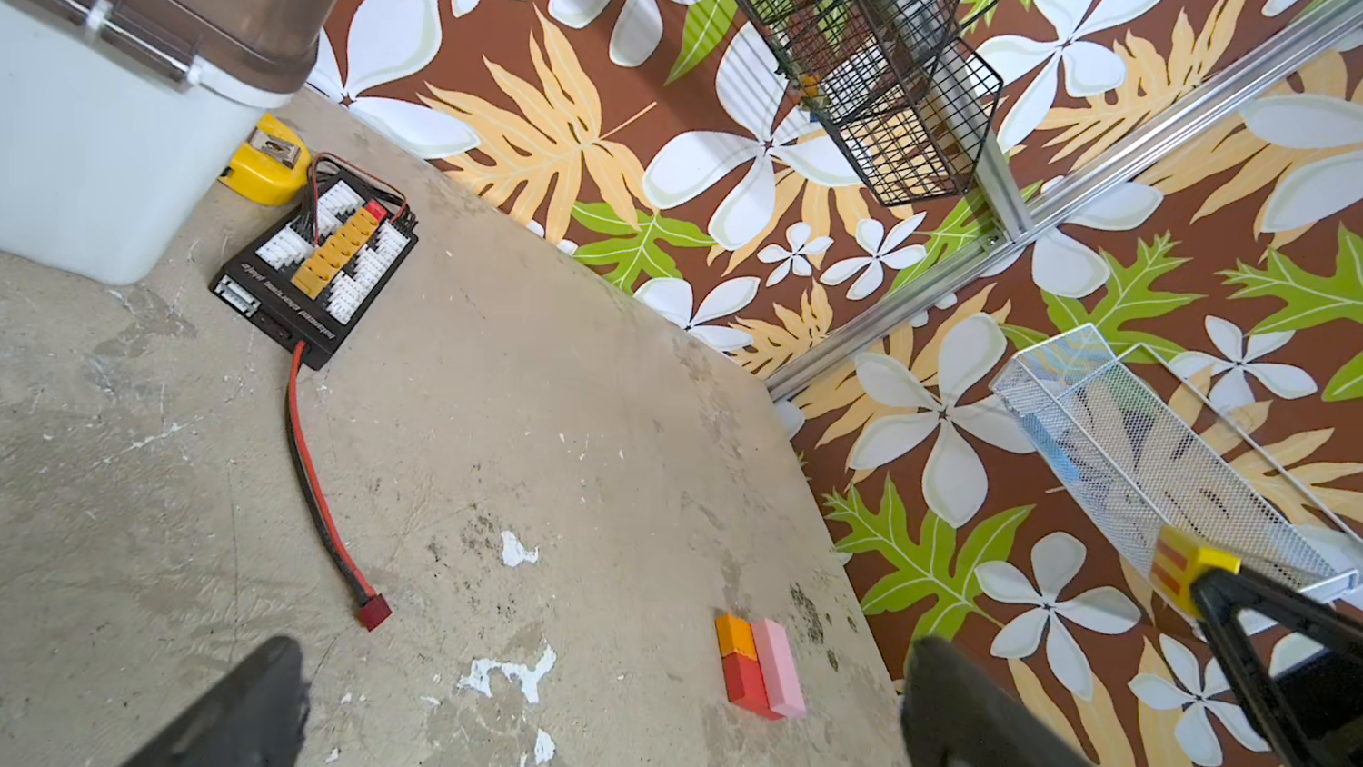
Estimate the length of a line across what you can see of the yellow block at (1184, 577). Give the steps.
Real size ≈ 3.0 cm
Endpoints: (1172, 603), (1203, 542)
Apparent size = √((1203 - 1172)² + (603 - 542)²) = 68 px
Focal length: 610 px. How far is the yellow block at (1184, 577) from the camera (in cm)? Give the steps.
Depth = focal length · real size / apparent size = 610 · 3.0 / 68 = 26.9 cm
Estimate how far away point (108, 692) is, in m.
0.21
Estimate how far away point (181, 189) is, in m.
0.24
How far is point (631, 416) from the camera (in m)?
0.57
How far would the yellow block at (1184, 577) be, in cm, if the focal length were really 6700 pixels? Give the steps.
Depth = focal length · real size / apparent size = 6700 · 3.0 / 68 = 295.6 cm
